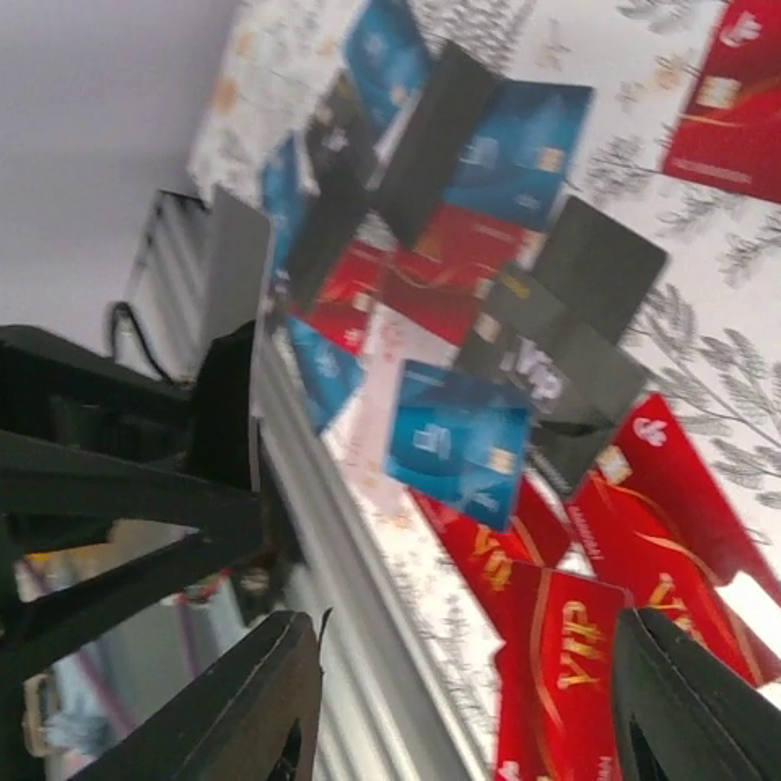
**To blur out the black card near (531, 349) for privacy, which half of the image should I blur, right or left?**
Right

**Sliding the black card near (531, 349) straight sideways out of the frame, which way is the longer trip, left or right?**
Left

